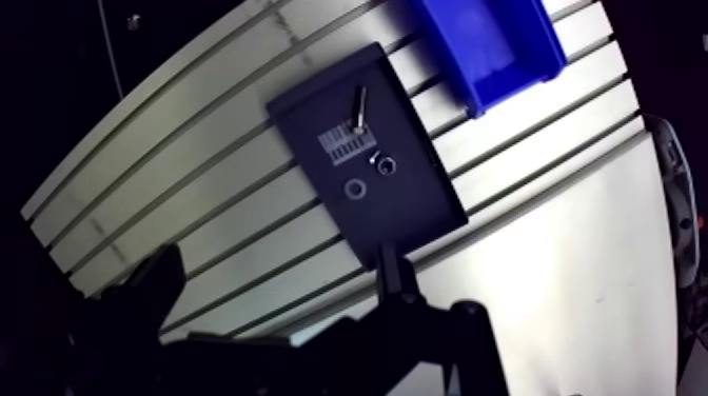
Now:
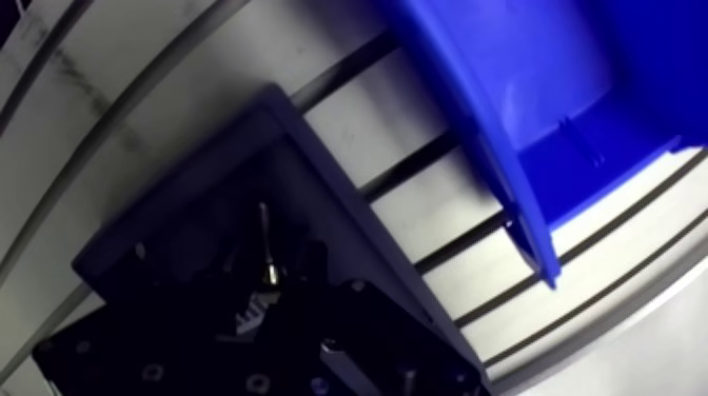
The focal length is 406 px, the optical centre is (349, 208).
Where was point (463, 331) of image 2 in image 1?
[452, 181]
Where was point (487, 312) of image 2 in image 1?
[463, 172]
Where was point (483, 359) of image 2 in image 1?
[462, 209]
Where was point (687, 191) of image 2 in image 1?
[576, 120]
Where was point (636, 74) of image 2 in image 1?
[527, 51]
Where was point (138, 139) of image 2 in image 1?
[310, 57]
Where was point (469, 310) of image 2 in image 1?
[454, 168]
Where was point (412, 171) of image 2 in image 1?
[427, 88]
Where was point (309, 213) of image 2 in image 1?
[382, 98]
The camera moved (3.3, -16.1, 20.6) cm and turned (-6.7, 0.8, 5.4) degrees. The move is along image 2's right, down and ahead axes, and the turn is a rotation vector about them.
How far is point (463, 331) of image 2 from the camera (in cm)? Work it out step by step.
Match in image 1: (452, 181)
Lens distortion: too large to triangulate
Depth by eye ≈ 22.4 cm
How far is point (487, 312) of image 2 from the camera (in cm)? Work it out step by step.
Match in image 1: (463, 172)
Lens distortion: too large to triangulate
Depth by eye ≈ 21.9 cm
